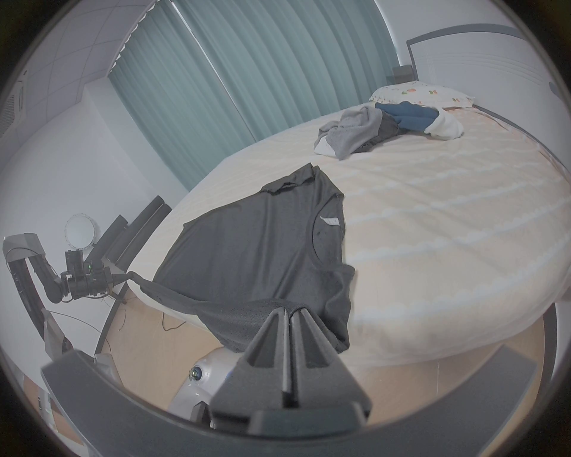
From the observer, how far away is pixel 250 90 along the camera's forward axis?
1.25 m

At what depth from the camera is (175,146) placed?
5.870ft

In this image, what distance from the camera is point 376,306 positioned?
0.15 metres

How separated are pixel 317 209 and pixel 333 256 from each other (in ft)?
0.39

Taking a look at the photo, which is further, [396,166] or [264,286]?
[396,166]

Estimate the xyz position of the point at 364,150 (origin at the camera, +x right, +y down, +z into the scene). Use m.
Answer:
(0.223, -0.221, 0.378)

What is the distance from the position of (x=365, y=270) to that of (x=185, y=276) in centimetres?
40.0

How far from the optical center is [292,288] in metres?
0.21

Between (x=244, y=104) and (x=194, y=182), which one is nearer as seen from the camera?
(x=244, y=104)

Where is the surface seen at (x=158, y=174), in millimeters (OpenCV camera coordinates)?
(-1977, -845, 1921)

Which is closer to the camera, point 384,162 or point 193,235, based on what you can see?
point 384,162

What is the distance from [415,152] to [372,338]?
0.42 metres

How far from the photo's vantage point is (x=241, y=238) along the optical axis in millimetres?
344

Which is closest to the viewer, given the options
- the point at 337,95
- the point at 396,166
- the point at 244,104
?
the point at 396,166

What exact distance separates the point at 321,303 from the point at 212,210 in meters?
0.53

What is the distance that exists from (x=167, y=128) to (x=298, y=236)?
8.294ft

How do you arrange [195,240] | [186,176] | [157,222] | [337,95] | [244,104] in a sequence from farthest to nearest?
1. [186,176]
2. [157,222]
3. [244,104]
4. [337,95]
5. [195,240]

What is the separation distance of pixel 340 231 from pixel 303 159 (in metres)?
0.37

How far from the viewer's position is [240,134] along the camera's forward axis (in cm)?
161.8

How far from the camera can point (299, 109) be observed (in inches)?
52.41

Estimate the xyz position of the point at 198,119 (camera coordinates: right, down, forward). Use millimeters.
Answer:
(-1075, -1360, 1516)

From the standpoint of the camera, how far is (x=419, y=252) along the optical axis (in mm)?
161

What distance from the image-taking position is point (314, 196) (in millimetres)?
330
